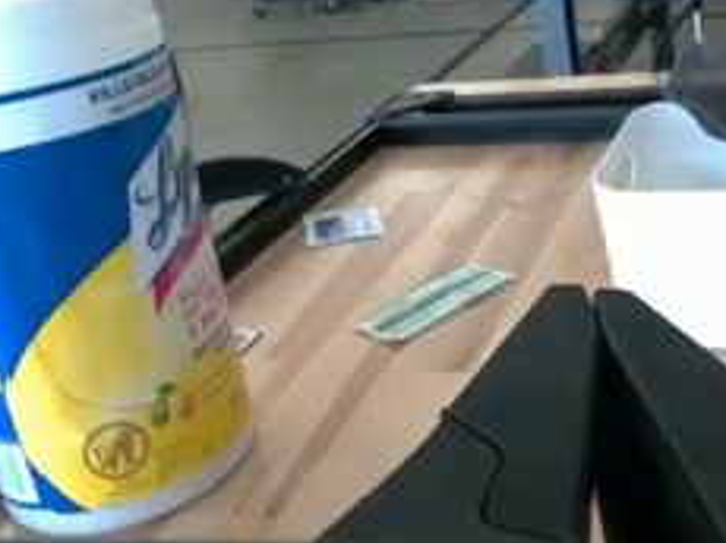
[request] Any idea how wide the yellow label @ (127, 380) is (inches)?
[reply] Just about 3.3 in.
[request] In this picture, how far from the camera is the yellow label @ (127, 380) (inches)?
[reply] Close to 15.0 in.
